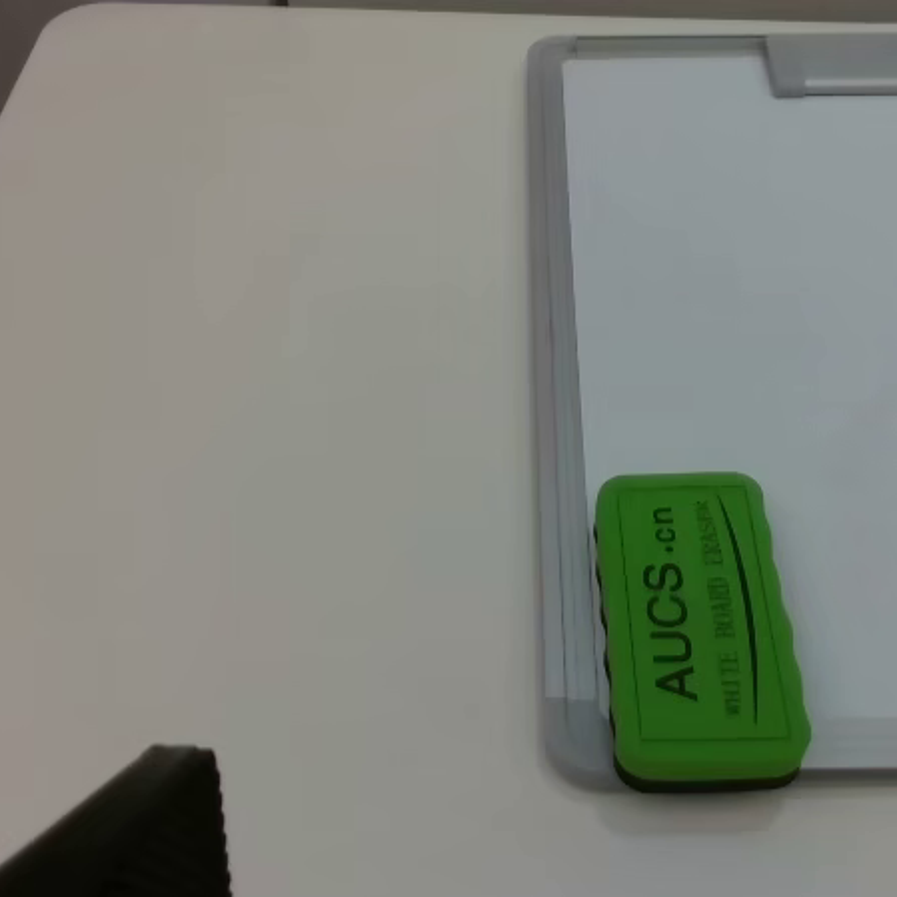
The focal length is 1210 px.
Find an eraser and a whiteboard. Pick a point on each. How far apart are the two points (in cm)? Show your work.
Eraser: pixel (702, 668), depth ≈ 31.3 cm
Whiteboard: pixel (840, 298), depth ≈ 45.1 cm
Offset across the image ≈ 13.5 cm
Depth offset = 45.1 - 31.3 = 13.8 cm
Distance = sqrt(offset across the image^2 + depth offset^2) = sqrt(13.5^2 + 13.8^2) = 19.3 cm
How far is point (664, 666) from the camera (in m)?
0.313
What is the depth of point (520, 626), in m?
0.356
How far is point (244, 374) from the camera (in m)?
0.417
